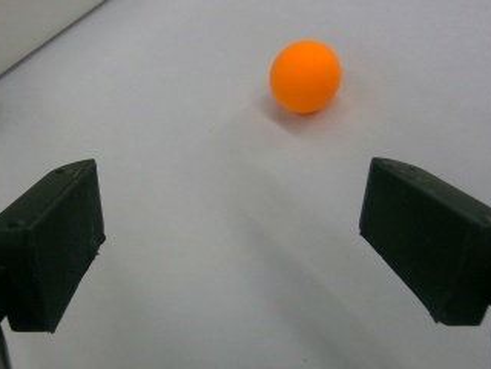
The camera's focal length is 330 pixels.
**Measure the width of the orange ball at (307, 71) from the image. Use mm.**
~38mm.

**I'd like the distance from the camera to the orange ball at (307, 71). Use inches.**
~7.2in.

